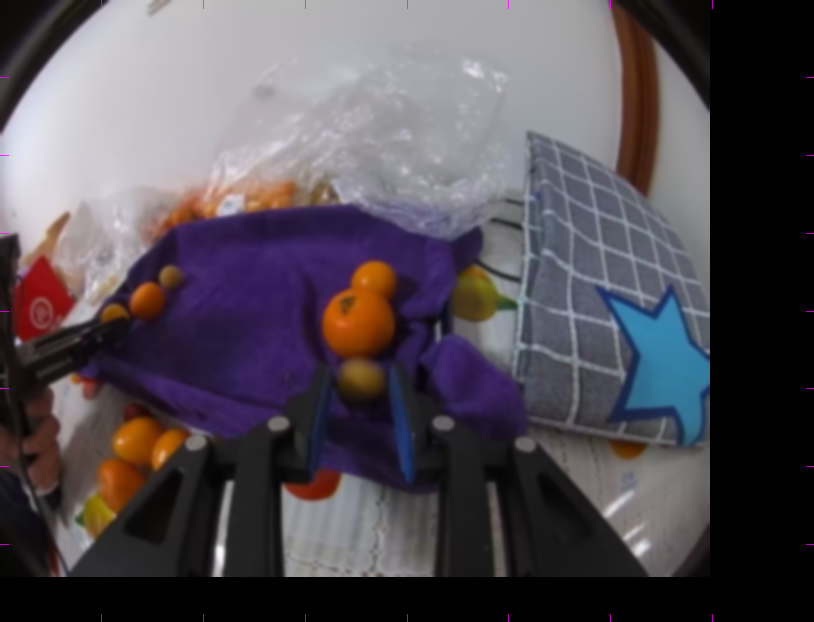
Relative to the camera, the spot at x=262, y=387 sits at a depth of 6.1 inches.
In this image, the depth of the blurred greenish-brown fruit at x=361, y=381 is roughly 5.2 inches.
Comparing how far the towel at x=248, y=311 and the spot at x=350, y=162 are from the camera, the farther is the spot at x=350, y=162.
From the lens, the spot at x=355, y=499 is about 4.3 inches away.
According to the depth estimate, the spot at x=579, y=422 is 3.8 inches from the camera.
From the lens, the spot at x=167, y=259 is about 10.7 inches away.
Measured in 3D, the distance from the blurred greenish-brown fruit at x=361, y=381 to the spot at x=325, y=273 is 4.7 inches.
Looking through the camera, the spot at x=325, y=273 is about 9.0 inches away.
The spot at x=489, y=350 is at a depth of 6.4 inches.
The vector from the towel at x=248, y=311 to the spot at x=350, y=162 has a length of 7.4 inches.
